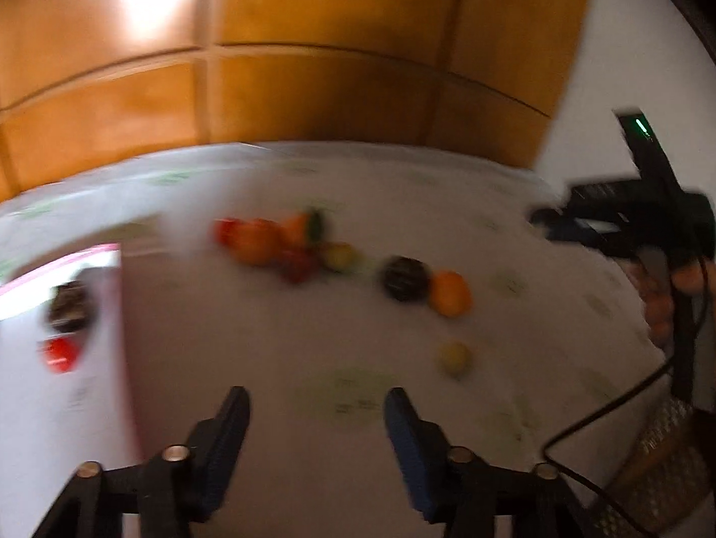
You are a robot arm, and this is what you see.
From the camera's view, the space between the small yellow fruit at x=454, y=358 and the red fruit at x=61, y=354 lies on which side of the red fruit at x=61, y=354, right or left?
Right.
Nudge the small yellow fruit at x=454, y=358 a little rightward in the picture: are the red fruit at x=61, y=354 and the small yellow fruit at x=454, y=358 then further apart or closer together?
Further apart.
